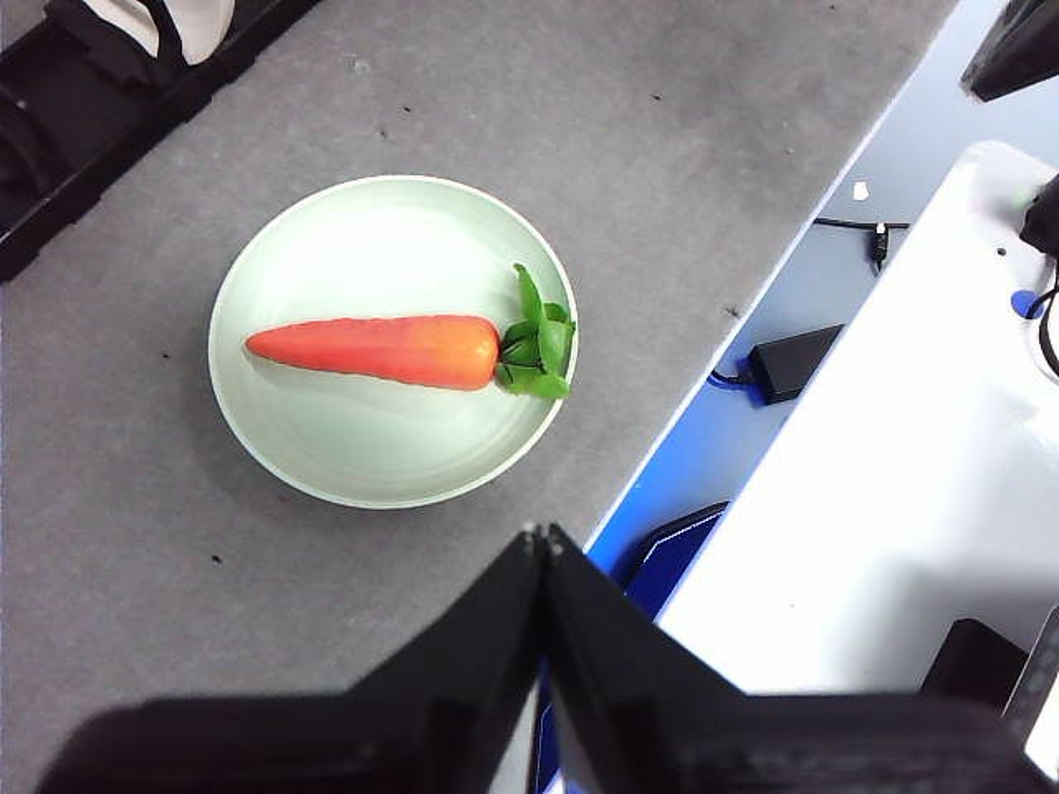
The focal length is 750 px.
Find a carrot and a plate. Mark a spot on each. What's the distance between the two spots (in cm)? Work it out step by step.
Carrot: pixel (450, 351), depth ≈ 40.3 cm
Plate: pixel (381, 247), depth ≈ 45.5 cm
Difference in the image plane ≈ 8.2 cm
Depth difference = 45.5 - 40.3 = 5.2 cm
Straight-line distance = √(difference in the image plane² + depth difference²) = √(8.2² + 5.2²) = 9.7 cm
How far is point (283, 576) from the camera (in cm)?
39.4
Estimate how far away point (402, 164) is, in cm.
48.4
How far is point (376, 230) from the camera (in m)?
0.45
